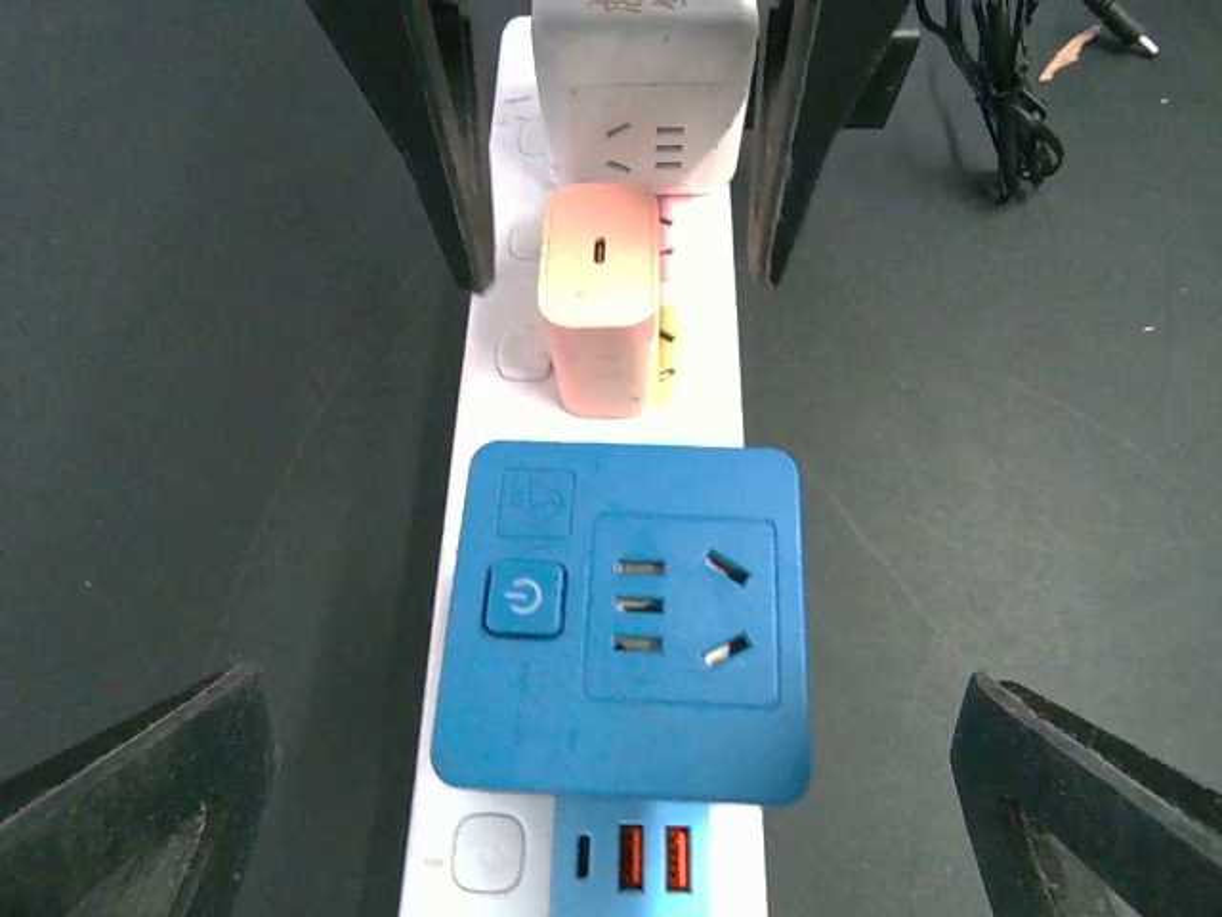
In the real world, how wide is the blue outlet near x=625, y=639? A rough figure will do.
6 centimeters.
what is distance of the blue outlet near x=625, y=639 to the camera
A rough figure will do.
12 centimeters.
